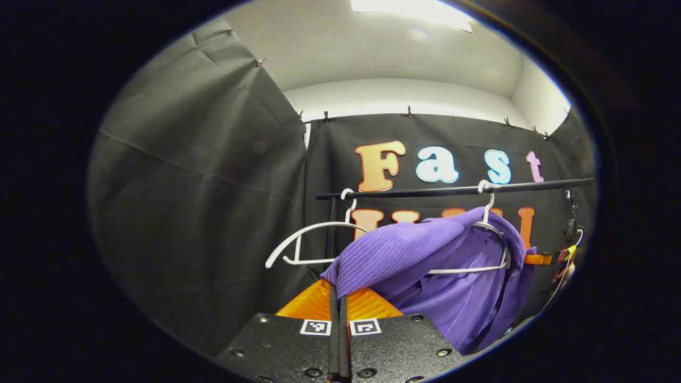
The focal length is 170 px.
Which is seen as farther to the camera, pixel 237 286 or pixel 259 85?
pixel 259 85

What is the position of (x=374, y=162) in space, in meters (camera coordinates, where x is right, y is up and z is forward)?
(0.178, 0.190, 0.860)

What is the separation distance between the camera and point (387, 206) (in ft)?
2.538

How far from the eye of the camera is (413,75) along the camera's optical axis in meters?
1.638

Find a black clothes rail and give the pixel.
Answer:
(452, 189)

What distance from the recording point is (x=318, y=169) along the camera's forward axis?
3.188 ft

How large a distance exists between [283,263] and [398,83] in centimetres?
255.7

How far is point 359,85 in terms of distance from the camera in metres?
1.868

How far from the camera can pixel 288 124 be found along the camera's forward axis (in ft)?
2.688

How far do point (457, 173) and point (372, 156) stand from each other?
18.18 inches

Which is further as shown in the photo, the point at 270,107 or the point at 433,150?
the point at 433,150

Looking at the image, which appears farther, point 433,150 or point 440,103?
point 440,103

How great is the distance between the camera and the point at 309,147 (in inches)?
40.40

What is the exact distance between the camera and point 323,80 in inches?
75.72

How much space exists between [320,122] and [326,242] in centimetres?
98.6

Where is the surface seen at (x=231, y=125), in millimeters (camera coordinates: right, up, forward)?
(-353, 253, 426)

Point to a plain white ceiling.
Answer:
(373, 58)

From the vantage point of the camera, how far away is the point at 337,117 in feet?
3.428

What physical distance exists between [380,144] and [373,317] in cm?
92.3
